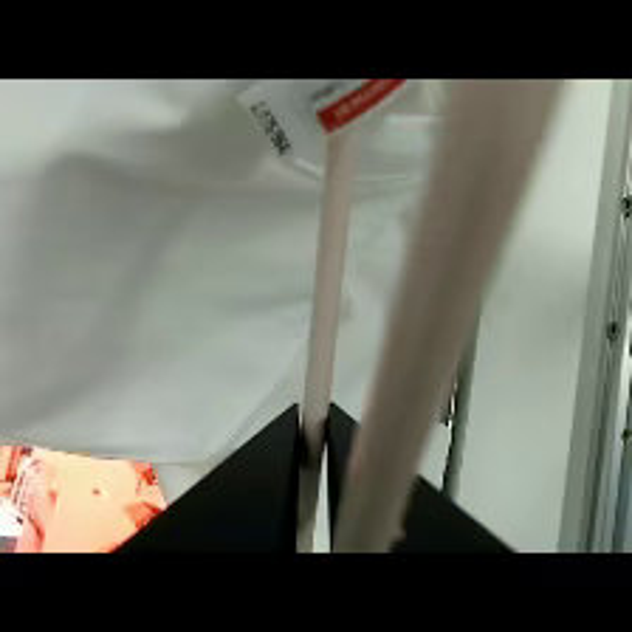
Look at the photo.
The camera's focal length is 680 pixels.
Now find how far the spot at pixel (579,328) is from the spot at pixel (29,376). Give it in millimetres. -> Approx. 277 mm
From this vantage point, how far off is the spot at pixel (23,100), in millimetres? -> Approx. 311 mm
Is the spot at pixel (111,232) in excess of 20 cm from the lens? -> Yes
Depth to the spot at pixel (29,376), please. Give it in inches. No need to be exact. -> Approx. 12 in
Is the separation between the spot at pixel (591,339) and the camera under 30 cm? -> No
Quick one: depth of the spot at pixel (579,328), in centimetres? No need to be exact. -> Approx. 36 cm
